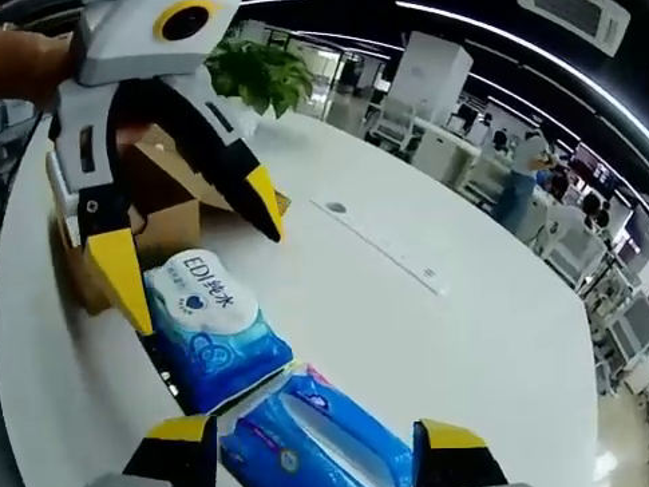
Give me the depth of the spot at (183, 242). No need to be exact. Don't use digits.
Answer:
Two hundred ninety-two millimetres.
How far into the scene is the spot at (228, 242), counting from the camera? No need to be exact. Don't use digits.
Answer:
Three hundred seventy-eight millimetres.
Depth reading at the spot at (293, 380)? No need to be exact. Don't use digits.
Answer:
One hundred eighty-eight millimetres.
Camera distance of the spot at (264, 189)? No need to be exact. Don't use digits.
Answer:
One hundred sixty-seven millimetres.
